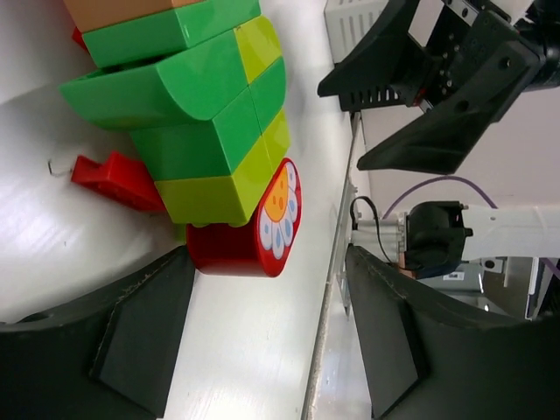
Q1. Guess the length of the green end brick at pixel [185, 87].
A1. 5.2 centimeters

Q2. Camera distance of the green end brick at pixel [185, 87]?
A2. 8.9 centimeters

